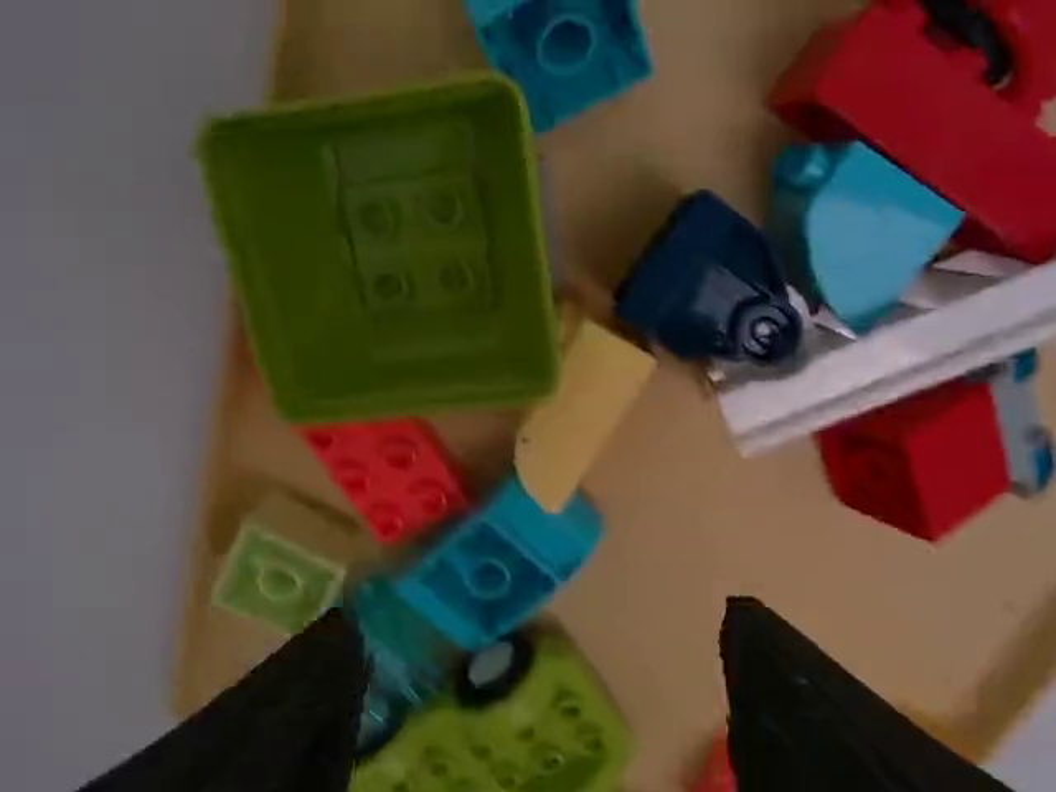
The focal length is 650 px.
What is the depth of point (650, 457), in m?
0.191
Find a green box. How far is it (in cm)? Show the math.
Location: (380, 218)
Opposite edges: (358, 99), (411, 414)
Size in pixels = √((411 - 358)² + (414 - 99)²) = 319 px
True size ≈ 6.4 cm
Distance = focal length × true size / size in pixels = 650 × 6.4 / 319 = 13.0 cm
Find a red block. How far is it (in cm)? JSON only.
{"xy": [390, 466], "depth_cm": 18.4}
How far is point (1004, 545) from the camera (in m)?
0.194
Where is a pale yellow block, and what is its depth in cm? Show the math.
Location: (563, 436)
Opposite edges: (530, 493), (621, 338)
Size in pixels = √((621 - 530)² + (493 - 338)²) = 180 px
True size ≈ 4.6 cm
Distance = focal length × true size / size in pixels = 650 × 4.6 / 180 = 16.6 cm
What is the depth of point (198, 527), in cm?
21.2
